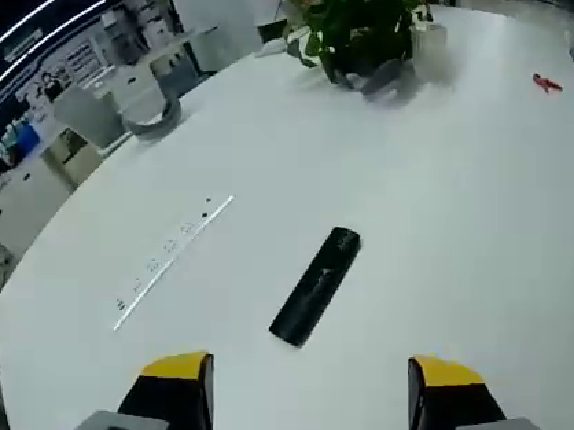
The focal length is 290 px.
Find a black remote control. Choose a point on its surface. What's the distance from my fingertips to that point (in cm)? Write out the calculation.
Where the fingertips would meet: pixel (307, 324), depth ≈ 12.4 cm
Black remote control: pixel (316, 285), depth ≈ 31.2 cm
Forward = object depth - fingertip depth = 31.2 - 12.4 = 18.8 cm
Right of the fingertips ≈ 0.6 cm
Down from the fingertips ≈ 2.9 cm
Total distance = √(forward² + right² + down²) = √(18.8² + 0.6² + 2.9²) = 19.0 cm
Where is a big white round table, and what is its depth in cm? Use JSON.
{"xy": [449, 204], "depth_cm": 35.1}
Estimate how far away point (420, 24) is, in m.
0.491
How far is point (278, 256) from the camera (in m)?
0.361
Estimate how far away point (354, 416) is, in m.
0.220
